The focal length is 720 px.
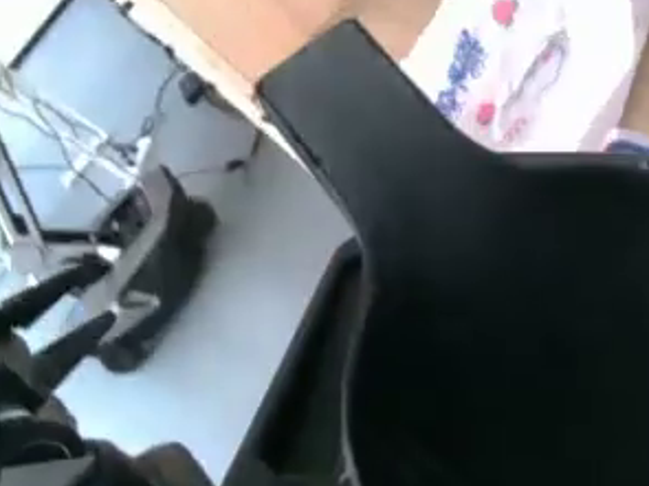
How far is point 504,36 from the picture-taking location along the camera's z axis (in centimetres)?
74.0

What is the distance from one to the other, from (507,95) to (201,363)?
5.162ft

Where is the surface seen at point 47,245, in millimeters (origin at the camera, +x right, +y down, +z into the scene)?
(-856, 12, 2415)

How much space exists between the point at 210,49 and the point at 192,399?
4.081 feet

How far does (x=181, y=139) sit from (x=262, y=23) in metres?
2.07

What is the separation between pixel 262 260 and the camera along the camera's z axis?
223.6 centimetres

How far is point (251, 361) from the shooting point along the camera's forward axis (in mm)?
1983

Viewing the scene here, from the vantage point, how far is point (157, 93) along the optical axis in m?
3.46

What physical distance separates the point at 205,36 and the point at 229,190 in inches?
61.79

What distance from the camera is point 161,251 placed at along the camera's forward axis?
2.23m

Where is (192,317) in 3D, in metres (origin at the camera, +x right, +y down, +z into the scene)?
(-0.398, 0.235, 2.305)

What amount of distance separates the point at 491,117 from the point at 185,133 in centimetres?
248.9

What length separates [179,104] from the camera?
332.0 centimetres

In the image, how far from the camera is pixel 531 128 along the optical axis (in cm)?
71.5

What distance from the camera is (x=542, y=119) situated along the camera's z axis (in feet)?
2.34

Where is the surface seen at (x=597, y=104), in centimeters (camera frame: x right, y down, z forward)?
(25.0, -12.8, 63.9)

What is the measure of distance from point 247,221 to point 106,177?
0.92 meters

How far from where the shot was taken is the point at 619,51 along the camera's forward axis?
0.64 metres
